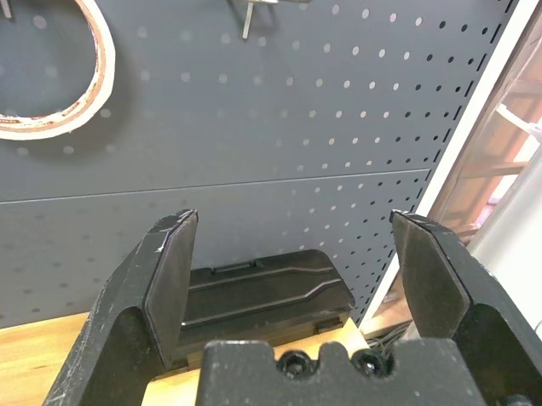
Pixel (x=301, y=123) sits 0.269 m from the camera.
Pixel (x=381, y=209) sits 0.367 m from the camera.
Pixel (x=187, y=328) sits 0.261 m from the camera.
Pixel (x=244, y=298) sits 0.291 m from the camera.
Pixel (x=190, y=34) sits 0.203 m from the camera.
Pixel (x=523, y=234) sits 0.449 m from the camera.
